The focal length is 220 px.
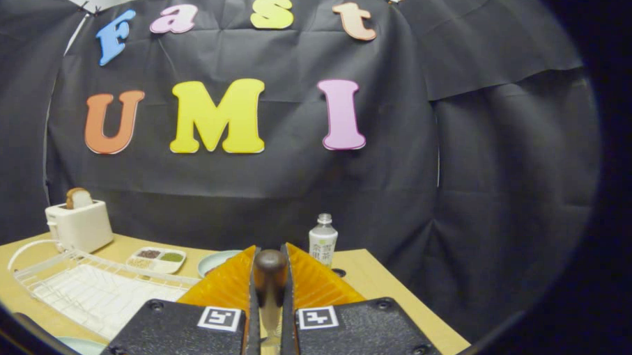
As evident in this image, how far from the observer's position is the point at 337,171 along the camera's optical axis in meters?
0.80

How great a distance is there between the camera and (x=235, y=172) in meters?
0.72

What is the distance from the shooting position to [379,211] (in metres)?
0.84

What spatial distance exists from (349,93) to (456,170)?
0.54 m

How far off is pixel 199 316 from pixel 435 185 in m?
0.95

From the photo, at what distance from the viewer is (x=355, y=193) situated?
816 mm

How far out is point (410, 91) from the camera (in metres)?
0.82

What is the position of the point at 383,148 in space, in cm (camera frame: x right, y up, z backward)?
(26.4, 12.1, -83.4)

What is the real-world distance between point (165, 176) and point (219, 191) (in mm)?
212

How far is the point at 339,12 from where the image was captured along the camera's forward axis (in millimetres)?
768

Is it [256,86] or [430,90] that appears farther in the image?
[430,90]

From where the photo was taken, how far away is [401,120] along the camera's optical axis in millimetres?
832

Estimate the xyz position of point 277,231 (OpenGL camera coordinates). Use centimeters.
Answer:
(-12.8, -22.0, -76.5)

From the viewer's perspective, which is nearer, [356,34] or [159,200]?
[159,200]

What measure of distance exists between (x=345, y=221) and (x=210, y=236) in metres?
0.49

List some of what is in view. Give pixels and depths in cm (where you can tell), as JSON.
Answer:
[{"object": "small clear bottle", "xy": [322, 239]}, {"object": "small divided tray", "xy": [157, 260], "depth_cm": 47.1}, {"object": "pale blue-green plate", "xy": [217, 262]}, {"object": "pale wooden table", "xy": [377, 280], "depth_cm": 50.0}, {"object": "white toaster", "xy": [78, 225]}, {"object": "spoon", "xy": [270, 280], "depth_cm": 9.3}]

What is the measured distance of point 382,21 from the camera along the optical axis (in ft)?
2.63
